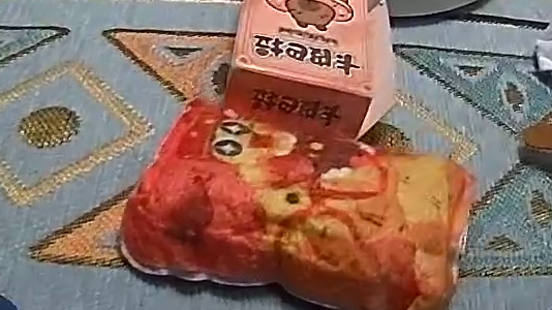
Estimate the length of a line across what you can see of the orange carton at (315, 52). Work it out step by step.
Physical span ≈ 4.9 cm
Edges: (236, 37), (392, 68)
Span in pixels = sqrt((392 - 236)^2 + (68 - 37)^2) = 159 px
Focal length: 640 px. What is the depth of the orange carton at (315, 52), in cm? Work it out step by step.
Depth = focal length * physical span / span in pixels = 640 * 4.9 / 159 = 19.7 cm
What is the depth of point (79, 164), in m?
0.18
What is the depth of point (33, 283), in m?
0.15
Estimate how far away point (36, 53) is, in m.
0.21
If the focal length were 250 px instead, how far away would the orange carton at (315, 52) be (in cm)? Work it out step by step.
Depth = focal length * physical span / span in pixels = 250 * 4.9 / 159 = 7.7 cm
